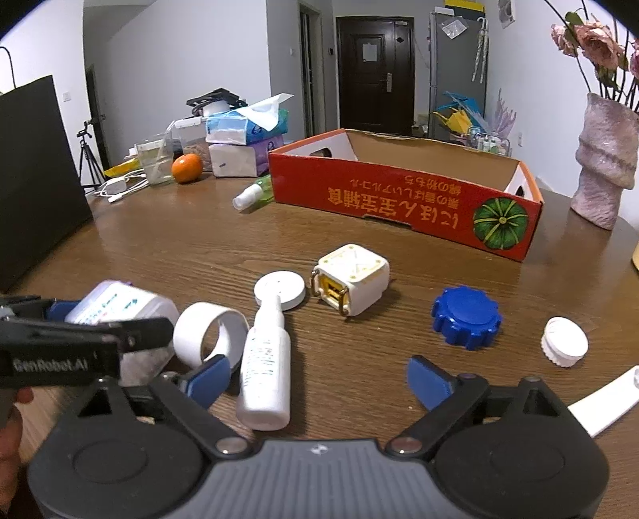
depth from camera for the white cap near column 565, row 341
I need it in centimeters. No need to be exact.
Somewhere near 16 cm.
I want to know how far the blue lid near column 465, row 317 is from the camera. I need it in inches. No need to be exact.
7 in from the camera.
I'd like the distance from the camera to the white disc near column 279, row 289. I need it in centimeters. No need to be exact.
Roughly 23 cm.
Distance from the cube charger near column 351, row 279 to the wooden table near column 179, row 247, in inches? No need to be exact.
Estimated: 9 in.
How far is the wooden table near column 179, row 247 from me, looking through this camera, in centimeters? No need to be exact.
Somewhere near 32 cm.
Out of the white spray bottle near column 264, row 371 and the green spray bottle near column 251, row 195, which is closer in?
Should be the white spray bottle.
